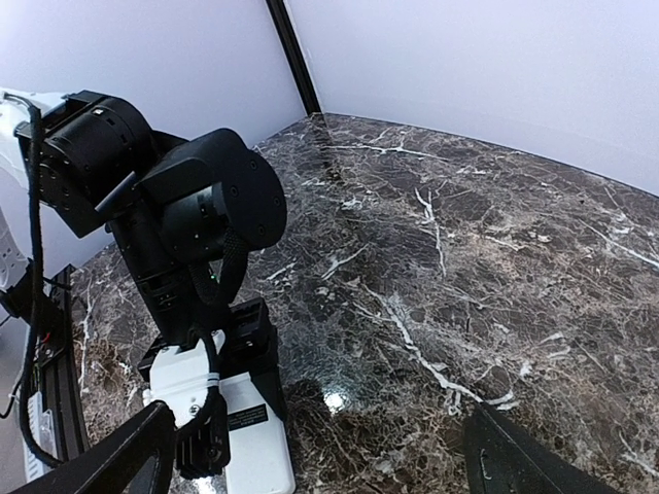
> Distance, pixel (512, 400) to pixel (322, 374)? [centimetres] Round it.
17cm
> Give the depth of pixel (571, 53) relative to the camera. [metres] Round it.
0.34m
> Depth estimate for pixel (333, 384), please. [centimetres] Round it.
30cm
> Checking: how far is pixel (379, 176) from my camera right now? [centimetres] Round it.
53cm
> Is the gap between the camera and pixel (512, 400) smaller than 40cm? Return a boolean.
True
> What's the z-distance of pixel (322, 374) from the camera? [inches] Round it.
12in
